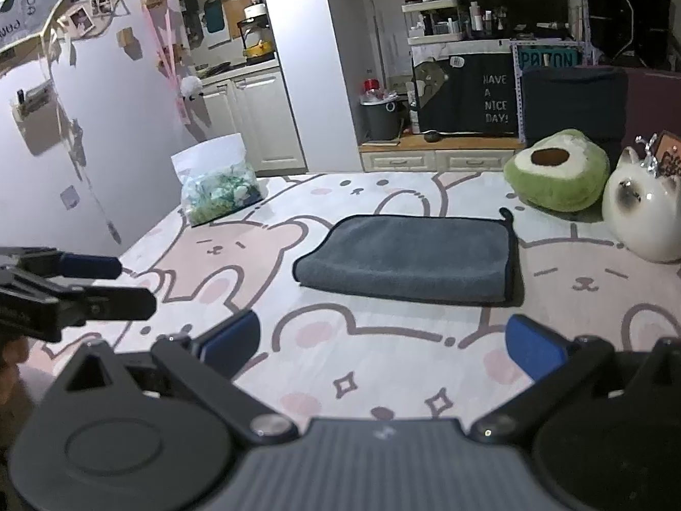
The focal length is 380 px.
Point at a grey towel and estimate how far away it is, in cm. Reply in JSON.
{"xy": [403, 258], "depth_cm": 53.7}
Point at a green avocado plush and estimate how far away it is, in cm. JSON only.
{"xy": [562, 174], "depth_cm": 52.9}
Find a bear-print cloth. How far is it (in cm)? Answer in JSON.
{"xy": [334, 354], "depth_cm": 42.2}
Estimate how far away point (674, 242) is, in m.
0.405
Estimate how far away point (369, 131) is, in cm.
251.7
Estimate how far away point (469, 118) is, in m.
2.208
